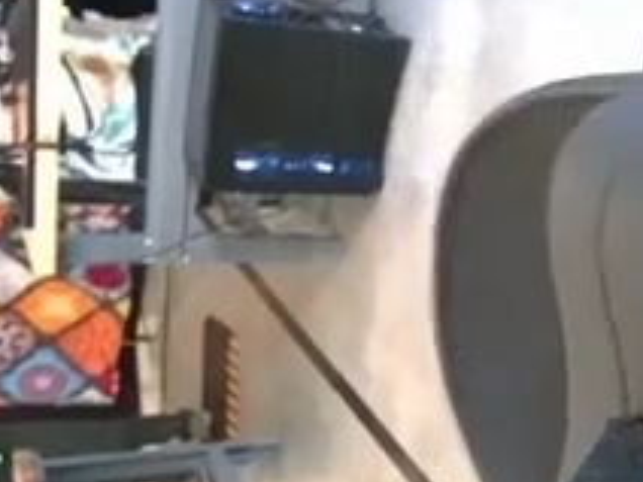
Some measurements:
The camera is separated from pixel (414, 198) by 9 feet.
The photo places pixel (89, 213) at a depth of 10 feet.
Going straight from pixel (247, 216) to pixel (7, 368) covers 8 feet.
